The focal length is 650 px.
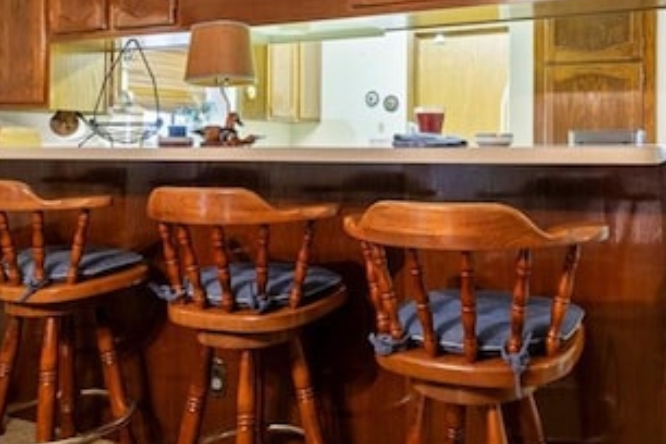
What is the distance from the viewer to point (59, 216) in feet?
8.59

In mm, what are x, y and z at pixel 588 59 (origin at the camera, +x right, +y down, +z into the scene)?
(1199, -757, 2862)

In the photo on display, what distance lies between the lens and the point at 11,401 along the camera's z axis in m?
2.85

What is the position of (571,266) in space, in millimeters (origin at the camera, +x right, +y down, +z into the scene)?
(460, 85, 1217)

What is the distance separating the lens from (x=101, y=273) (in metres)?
2.04

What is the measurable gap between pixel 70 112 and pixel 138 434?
5.29 feet

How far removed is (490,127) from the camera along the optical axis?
3.29 m

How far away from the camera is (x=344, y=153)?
1685 millimetres

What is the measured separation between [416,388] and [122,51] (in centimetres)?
247

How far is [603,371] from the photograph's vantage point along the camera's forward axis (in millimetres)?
1635

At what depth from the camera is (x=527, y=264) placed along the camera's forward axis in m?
1.16

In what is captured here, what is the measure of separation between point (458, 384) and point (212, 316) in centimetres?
65

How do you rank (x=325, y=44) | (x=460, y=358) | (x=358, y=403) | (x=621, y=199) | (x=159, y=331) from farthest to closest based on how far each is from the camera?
1. (x=325, y=44)
2. (x=159, y=331)
3. (x=358, y=403)
4. (x=621, y=199)
5. (x=460, y=358)

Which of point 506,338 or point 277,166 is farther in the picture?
point 277,166

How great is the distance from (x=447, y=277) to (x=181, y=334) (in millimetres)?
996

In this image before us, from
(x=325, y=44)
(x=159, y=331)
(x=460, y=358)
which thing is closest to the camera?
(x=460, y=358)

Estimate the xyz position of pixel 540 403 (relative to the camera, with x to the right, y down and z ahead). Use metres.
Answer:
(0.55, 0.47, 1.71)

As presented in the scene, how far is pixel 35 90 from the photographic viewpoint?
3.11m

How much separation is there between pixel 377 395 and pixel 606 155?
39.1 inches

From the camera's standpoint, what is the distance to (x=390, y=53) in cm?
333

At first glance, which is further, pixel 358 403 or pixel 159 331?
pixel 159 331

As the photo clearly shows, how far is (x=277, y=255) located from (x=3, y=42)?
1929 mm

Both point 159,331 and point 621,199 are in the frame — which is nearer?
point 621,199
